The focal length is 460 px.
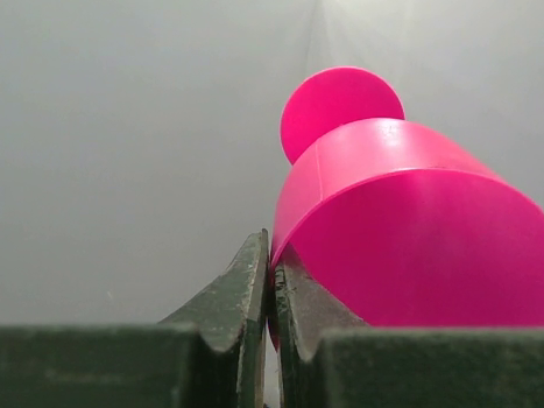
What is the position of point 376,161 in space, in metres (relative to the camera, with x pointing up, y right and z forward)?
(0.011, 0.028, 0.121)

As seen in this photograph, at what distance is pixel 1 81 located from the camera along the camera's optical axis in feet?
1.92

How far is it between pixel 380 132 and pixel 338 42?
0.92 m

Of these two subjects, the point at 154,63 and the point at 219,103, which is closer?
the point at 154,63

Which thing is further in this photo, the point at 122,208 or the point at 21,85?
the point at 122,208

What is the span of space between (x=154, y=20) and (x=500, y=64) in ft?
1.93

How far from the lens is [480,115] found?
784 mm

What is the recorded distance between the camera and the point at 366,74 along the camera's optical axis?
0.26 meters

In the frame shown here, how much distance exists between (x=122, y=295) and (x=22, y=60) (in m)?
0.41

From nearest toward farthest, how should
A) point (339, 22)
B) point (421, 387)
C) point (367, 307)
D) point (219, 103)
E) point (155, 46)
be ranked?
point (421, 387) → point (367, 307) → point (155, 46) → point (219, 103) → point (339, 22)

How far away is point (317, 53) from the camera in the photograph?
3.385 feet

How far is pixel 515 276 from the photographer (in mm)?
140

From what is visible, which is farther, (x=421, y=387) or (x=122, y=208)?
(x=122, y=208)

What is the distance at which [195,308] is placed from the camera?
0.289ft

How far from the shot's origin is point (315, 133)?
27.1 cm

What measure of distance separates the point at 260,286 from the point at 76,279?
2.287 ft

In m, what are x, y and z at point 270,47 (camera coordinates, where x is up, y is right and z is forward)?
(0.337, -0.002, 0.971)

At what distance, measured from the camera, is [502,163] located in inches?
29.89

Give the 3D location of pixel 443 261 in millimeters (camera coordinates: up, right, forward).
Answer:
(-20, 61, 162)

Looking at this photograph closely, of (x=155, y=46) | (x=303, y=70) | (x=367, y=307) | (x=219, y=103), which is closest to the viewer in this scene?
(x=367, y=307)

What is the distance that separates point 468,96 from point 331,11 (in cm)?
38.5

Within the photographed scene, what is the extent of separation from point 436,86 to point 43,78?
660 mm

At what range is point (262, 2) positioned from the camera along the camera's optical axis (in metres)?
0.93
